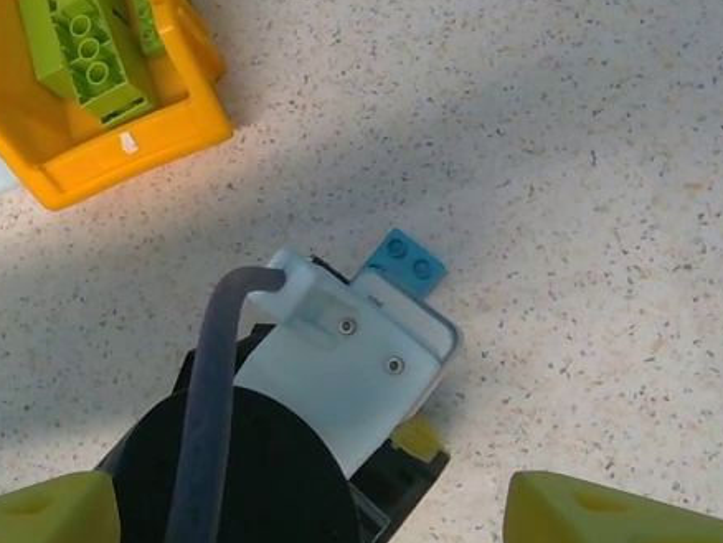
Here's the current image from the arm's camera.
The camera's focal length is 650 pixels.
Left or right: which way must the jaws travel to line up with the blue brick at (406,261)?
A. left
B. right
=> B
Along the line the hand is pointing, how far ahead of the fingertips does the blue brick at (406,261) lie?
A. 100.9 centimeters
B. 22.6 centimeters
C. 47.8 centimeters
=> B
